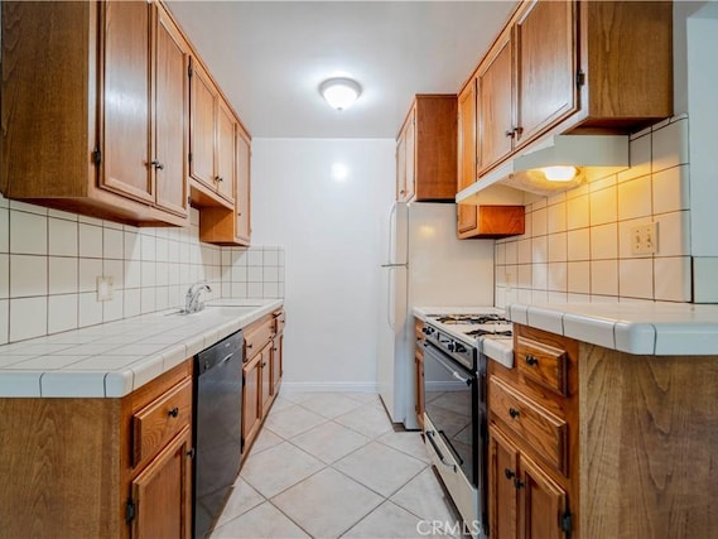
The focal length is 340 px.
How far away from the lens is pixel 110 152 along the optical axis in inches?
44.3

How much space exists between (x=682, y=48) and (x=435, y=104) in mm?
1417

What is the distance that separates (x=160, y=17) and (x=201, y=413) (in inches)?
66.6

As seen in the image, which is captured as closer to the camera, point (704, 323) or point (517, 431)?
point (704, 323)

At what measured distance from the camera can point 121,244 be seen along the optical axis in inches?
63.9

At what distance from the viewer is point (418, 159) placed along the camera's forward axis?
2416 mm

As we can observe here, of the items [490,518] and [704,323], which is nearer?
[704,323]

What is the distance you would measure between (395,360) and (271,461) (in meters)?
1.02

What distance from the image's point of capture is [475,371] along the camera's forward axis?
1.36 metres

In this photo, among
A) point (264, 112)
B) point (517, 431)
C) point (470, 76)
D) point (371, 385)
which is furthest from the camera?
point (371, 385)

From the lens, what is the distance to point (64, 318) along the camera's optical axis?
1261 millimetres

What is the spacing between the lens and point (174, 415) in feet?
3.46

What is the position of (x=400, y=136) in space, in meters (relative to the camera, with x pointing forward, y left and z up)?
(2.95, -0.35, 1.14)

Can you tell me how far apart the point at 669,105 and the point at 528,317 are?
0.88m

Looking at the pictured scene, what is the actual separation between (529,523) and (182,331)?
1.34 metres

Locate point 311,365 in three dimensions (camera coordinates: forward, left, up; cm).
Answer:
(313, 45, -89)

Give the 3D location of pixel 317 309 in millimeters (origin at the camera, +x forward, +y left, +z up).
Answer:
(3143, 395, -376)

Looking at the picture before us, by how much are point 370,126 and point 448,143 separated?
0.78 m

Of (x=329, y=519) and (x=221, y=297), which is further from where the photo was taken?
(x=221, y=297)

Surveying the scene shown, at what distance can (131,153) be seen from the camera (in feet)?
4.11

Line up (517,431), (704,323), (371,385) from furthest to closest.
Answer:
(371,385) → (517,431) → (704,323)

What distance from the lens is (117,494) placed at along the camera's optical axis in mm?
796

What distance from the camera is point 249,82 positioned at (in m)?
2.17
